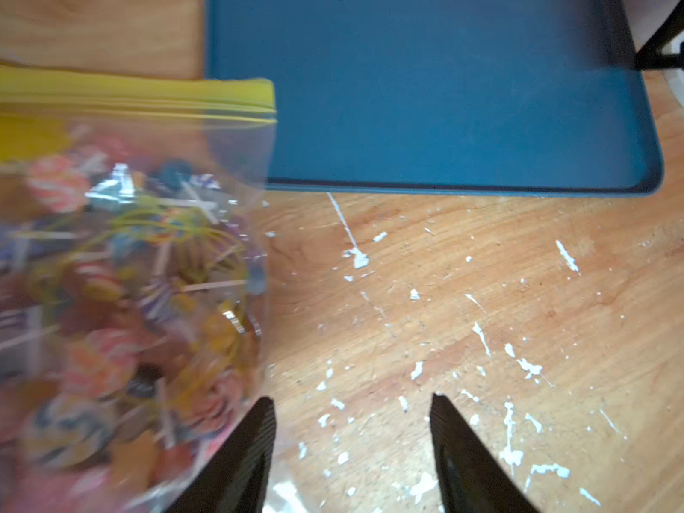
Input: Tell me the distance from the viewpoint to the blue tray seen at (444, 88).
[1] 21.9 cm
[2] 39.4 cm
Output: 1
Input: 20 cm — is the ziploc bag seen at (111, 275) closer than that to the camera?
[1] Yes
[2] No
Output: 1
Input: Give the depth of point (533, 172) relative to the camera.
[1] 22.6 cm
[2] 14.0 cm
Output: 1
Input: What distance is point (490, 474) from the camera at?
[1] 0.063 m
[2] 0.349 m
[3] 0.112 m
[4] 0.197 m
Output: 1
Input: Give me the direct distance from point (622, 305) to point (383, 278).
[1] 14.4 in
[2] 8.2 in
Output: 2
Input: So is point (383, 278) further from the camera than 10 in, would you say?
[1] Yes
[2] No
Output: 2
